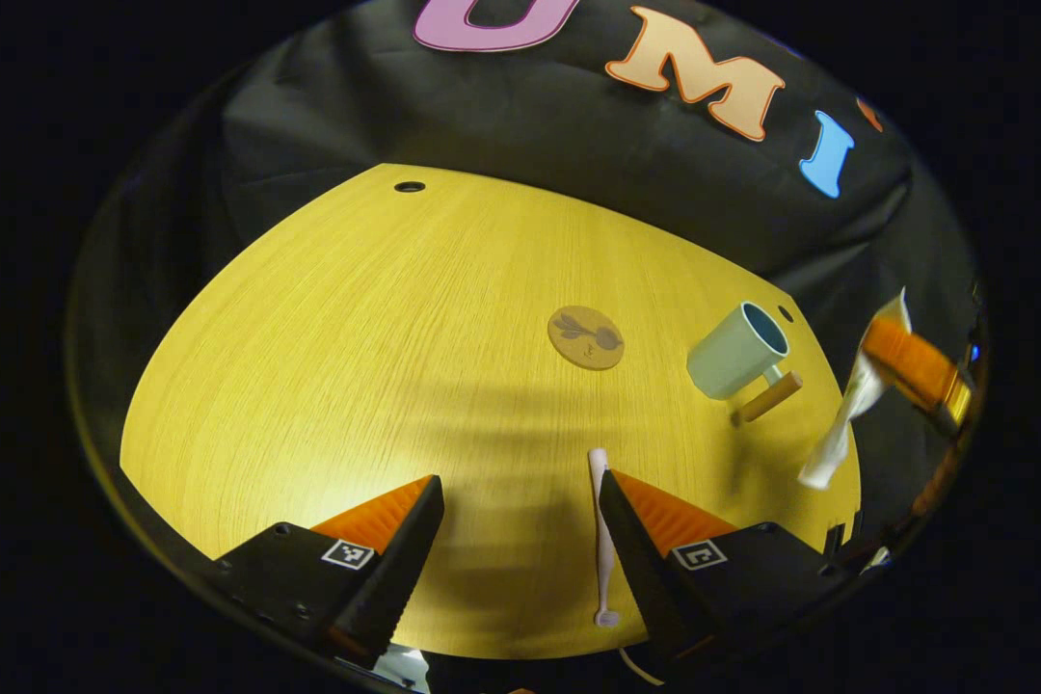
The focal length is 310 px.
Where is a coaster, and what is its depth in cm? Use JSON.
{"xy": [586, 337], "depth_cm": 26.8}
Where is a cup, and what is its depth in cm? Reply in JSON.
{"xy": [737, 348], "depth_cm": 23.8}
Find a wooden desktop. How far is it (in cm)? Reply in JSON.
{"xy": [371, 386], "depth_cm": 18.5}
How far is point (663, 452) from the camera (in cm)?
21.6
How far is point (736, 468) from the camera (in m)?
0.223
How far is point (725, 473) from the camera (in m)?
0.217
